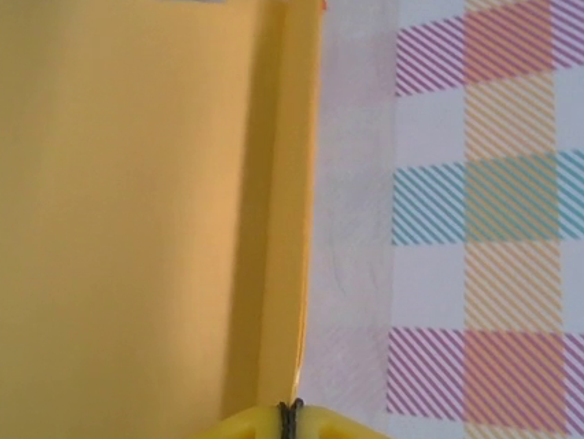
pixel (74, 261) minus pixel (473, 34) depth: -18.7 inches.
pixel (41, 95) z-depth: 5.2 inches.
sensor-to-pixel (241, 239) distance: 5.2 inches.
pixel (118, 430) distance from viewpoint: 4.7 inches.
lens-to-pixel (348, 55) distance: 20.4 inches.
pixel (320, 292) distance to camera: 17.1 inches.
